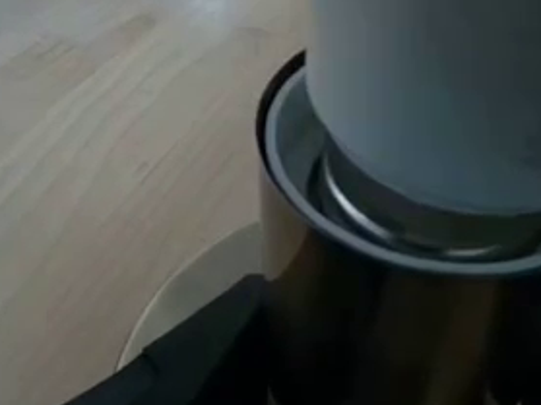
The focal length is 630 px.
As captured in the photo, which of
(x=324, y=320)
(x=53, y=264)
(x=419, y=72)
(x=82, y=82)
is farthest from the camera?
(x=82, y=82)

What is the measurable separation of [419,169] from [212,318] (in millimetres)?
40

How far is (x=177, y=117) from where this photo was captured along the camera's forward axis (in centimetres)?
20.6

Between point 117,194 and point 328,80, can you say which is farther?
point 117,194

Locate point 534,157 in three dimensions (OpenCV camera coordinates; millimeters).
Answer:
(25, -4, 56)

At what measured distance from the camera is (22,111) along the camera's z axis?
8.14 inches

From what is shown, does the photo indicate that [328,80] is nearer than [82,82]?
Yes

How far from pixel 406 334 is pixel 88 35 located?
8.20 inches

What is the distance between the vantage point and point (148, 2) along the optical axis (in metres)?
0.26

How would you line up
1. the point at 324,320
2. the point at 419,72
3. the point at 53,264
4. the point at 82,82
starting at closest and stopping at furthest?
the point at 419,72, the point at 324,320, the point at 53,264, the point at 82,82

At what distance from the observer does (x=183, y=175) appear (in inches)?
7.31

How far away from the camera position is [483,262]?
6.3cm

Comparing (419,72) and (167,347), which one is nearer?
(419,72)

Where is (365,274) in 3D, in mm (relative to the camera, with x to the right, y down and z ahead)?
(10, 7, 64)

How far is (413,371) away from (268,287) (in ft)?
0.07

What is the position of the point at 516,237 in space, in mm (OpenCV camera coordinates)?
(26, 4, 64)

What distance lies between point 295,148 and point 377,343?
24mm

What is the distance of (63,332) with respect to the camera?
0.15 metres

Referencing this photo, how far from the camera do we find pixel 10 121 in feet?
0.67

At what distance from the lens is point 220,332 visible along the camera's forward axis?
0.08 m

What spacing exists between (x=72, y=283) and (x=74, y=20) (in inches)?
5.22

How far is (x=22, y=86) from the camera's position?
217 mm
